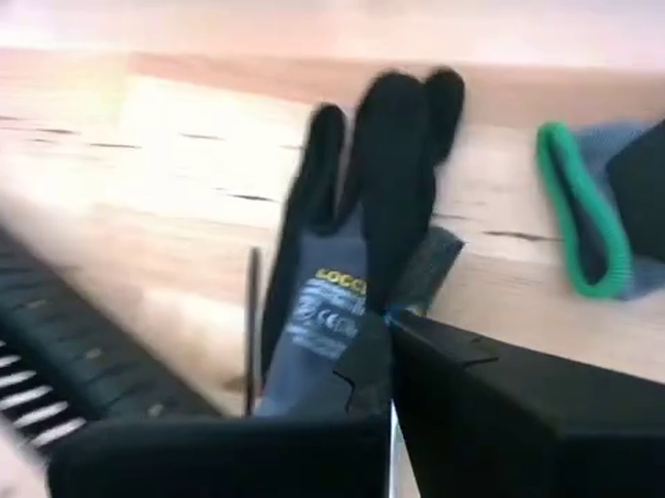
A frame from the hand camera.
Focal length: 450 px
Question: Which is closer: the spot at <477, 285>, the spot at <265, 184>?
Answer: the spot at <477, 285>

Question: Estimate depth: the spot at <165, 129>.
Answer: around 24.7 centimeters

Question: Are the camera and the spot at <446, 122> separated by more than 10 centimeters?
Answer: yes

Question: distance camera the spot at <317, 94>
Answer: around 22.3 centimeters

